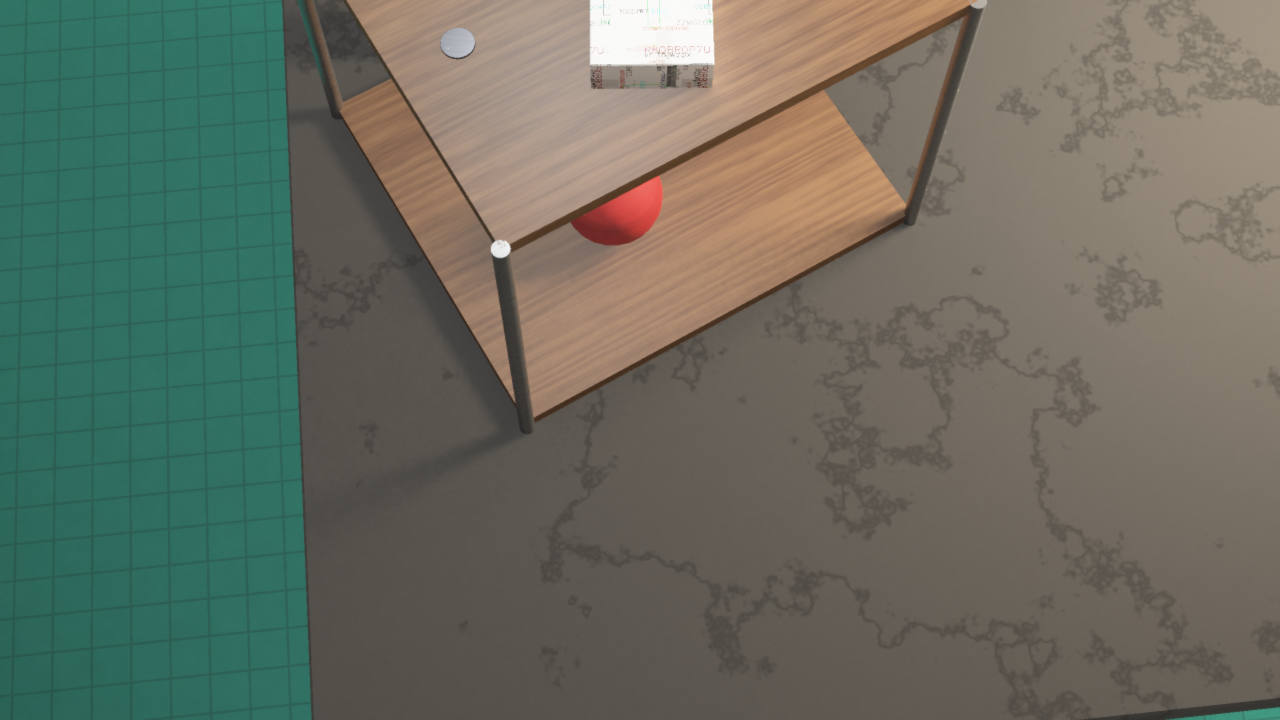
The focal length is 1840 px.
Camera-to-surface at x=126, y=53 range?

From the lens, the surface at x=126, y=53 is about 2.54 m away.

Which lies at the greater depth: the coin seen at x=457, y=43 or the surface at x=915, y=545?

Out of the coin seen at x=457, y=43 and the surface at x=915, y=545, the one further from the camera is the surface at x=915, y=545.

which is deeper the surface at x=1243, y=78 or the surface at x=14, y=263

Between the surface at x=1243, y=78 and the surface at x=14, y=263, the greater distance from the camera belongs to the surface at x=14, y=263.

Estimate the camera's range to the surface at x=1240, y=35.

Seen from the camera, the surface at x=1240, y=35 lies at a depth of 1.53 m.

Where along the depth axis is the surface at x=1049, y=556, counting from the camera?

Seen from the camera, the surface at x=1049, y=556 lies at a depth of 1.36 m.

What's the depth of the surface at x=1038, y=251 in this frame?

The camera is separated from the surface at x=1038, y=251 by 1.45 m.

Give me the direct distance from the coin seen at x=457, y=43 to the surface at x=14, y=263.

Going straight from the coin seen at x=457, y=43 to the surface at x=14, y=263 covers 1.45 m.

